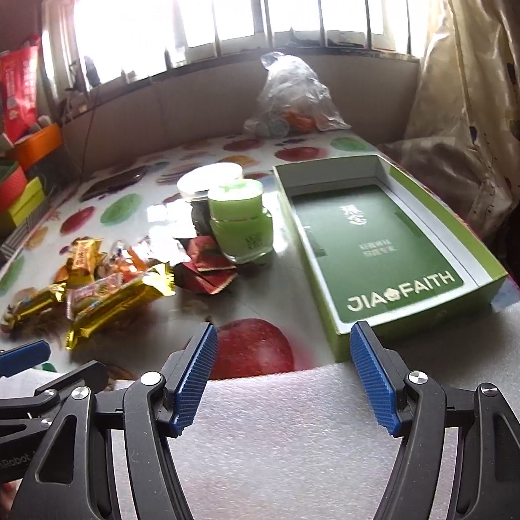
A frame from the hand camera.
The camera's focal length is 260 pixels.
To have a horizontal scan of the image reach the green jar only after the long gold snack bar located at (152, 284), should it begin at the left or right edge? Answer: Left
Starting at the long gold snack bar in the picture, which horizontal direction leads toward the green jar, right or left? Answer: Right
If each half of the frame held a separate inventory, which half's inventory, left or right, would be missing the green box located at (389, 258)? Answer: Left
